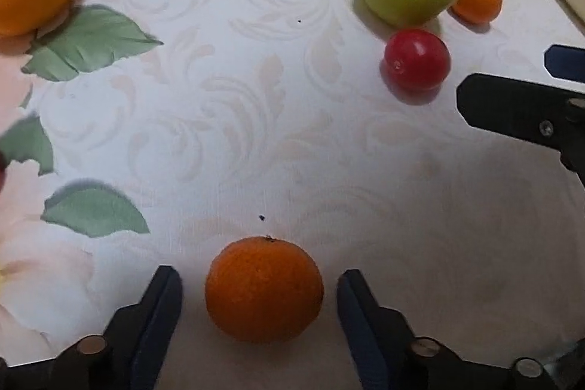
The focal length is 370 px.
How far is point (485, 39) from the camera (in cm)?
18.4
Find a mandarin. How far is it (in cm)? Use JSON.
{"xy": [265, 290], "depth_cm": 9.7}
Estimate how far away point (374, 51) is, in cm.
16.8
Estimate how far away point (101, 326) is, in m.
0.115
